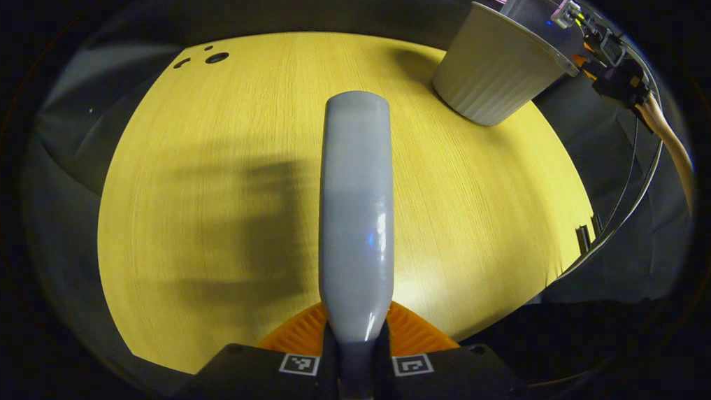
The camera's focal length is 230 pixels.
Prompt: Calculate the distance from the point at column 448, row 343 to the point at column 412, row 124. I need it in cm. Digits only.
Response: 34.3

Prompt: Give a pixel on the yellow wood-grain desktop, and its distance along the optical axis in cm. Don't guess: give 'null' if it isn't shown.
Response: column 205, row 173, 23.9 centimetres

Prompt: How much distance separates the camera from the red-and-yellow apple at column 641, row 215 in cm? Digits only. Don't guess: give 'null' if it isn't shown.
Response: null

Prompt: Can you see the garbage bin?
Response: Yes

Prompt: Compared with the point at column 287, row 165, is the point at column 449, row 136 farther from the camera?
Response: Yes

